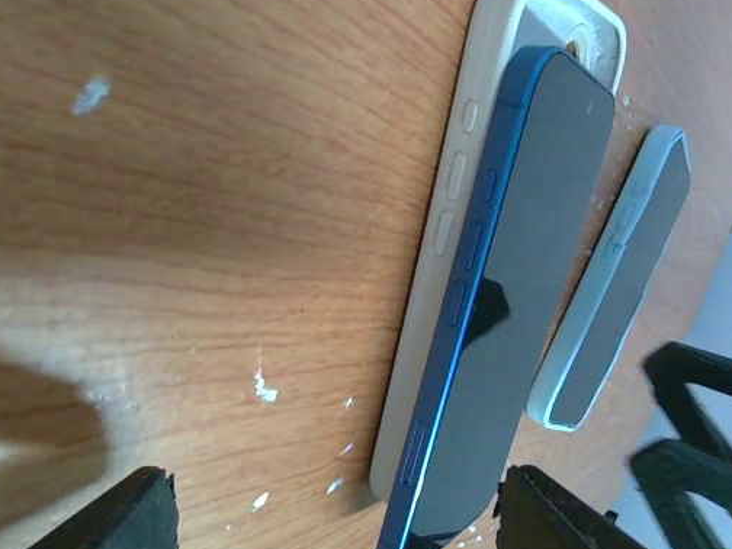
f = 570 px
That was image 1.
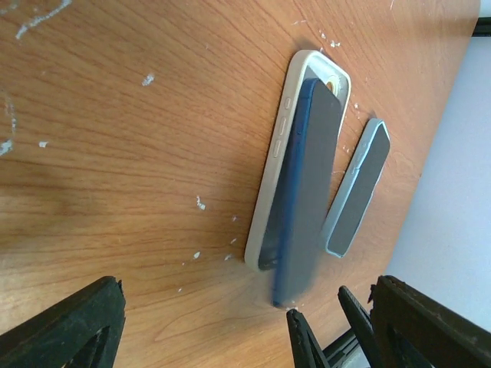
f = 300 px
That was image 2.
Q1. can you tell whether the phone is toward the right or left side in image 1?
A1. right

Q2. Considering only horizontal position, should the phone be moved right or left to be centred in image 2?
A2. left

